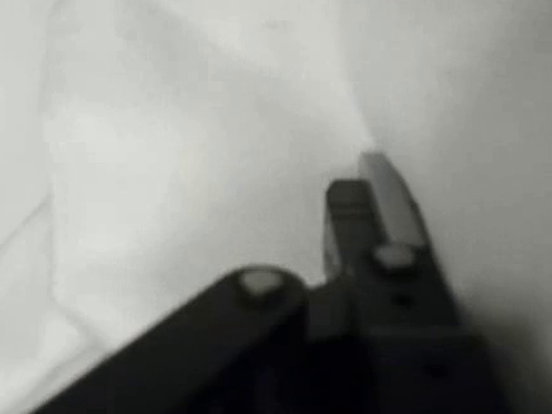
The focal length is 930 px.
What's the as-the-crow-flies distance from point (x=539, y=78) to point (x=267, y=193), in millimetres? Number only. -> 53
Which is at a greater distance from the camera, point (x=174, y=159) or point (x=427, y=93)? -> point (x=174, y=159)
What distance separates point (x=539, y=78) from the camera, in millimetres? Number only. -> 135
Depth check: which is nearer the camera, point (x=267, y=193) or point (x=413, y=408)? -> point (x=413, y=408)
